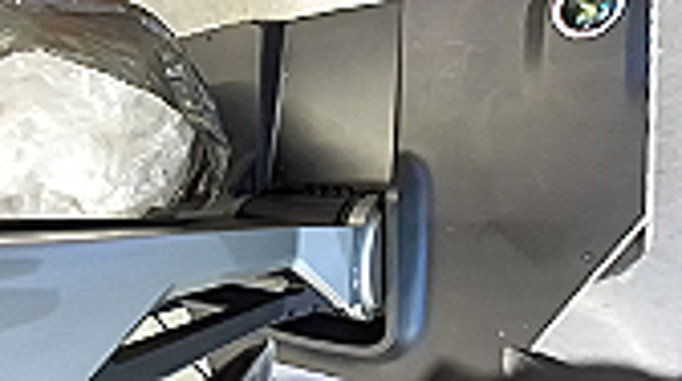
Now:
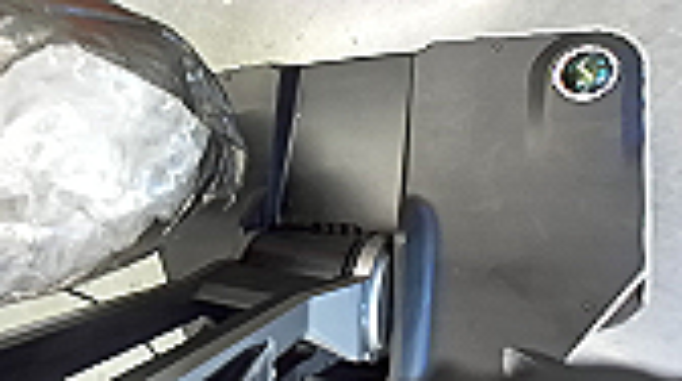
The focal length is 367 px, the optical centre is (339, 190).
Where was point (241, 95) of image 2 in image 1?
[224, 56]
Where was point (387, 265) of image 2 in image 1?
[379, 224]
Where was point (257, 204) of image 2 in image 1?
[249, 168]
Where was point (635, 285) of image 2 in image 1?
[635, 233]
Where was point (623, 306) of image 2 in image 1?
[623, 253]
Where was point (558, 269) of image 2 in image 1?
[556, 219]
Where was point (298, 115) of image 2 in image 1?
[285, 74]
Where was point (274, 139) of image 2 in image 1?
[261, 102]
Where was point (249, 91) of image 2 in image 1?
[232, 52]
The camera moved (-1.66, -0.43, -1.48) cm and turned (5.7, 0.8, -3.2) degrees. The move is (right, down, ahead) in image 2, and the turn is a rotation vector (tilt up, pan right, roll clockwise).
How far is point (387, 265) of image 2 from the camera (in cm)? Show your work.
Same point in image 1: (379, 224)
Lens distortion: small
With the camera's turn undone = (379, 224) rotated by (-5.7, -0.8, 3.2) degrees = (371, 263)
Shift in x = 371 − 387 = -16 px
Pixels from centre = 371 − 339 = 32 px
Depth = (focal length × move right − pixels from centre × move ahead) / shift = (367 × (-1.66) − 32 × (-1.48)) / (-16) = (-609.22 − (-47.36)) / (-16) = -561.86 / (-16) = 35.1 cm
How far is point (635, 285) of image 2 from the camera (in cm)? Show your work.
Same point in image 1: (635, 233)
Lens distortion: small
With the camera's turn undone = (635, 233) rotated by (-5.7, -0.8, 3.2) degrees = (628, 286)
Shift in x = 628 − 635 = -7 px, too small to triangulate
Estimated depth ≈ 34.1 cm
